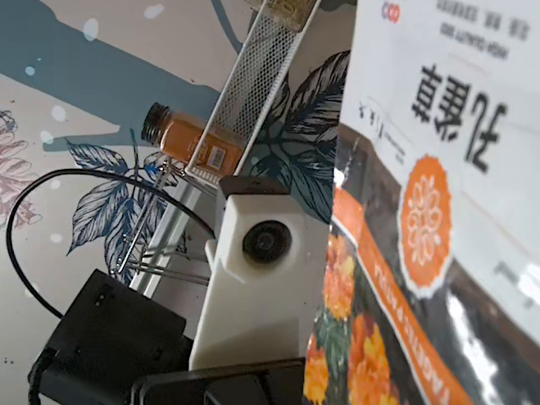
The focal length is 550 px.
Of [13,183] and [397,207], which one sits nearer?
[397,207]

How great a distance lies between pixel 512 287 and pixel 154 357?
0.28 metres

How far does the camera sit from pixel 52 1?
0.71 meters

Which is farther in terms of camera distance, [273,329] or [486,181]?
[273,329]

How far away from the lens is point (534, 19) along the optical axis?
0.06 metres

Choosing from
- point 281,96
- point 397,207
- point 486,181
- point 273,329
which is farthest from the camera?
point 281,96

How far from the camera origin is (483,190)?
0.231ft

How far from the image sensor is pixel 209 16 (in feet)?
2.33

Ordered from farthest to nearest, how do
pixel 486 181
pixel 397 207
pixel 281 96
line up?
pixel 281 96
pixel 397 207
pixel 486 181

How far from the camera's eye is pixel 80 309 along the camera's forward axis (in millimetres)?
323

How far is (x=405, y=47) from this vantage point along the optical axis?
0.10 metres

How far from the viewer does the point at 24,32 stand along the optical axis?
0.72m

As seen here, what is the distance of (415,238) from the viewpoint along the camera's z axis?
0.305 ft

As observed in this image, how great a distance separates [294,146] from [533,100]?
2.222ft

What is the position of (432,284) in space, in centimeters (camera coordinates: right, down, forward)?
(2.6, 1.2, 8.5)

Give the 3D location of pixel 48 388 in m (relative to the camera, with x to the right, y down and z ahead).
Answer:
(-0.116, 0.095, 0.335)

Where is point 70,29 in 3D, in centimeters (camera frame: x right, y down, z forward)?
(-22.9, -19.5, 71.7)

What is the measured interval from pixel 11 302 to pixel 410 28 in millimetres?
766

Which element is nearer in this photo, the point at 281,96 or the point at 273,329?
the point at 273,329

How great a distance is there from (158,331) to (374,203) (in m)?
0.24

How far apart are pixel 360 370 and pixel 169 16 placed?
0.66m

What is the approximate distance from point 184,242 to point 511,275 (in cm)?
69.1

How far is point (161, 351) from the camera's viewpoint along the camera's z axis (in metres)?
0.32
